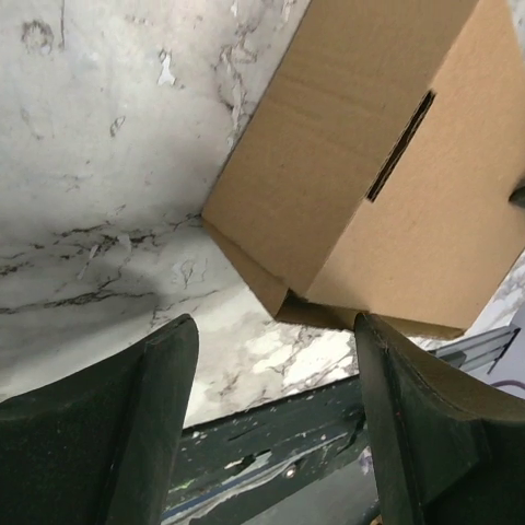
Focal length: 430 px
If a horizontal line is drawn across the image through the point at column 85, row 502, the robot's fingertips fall above it.
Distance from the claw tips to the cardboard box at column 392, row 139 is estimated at 7.4 cm.
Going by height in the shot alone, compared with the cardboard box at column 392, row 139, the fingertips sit lower.
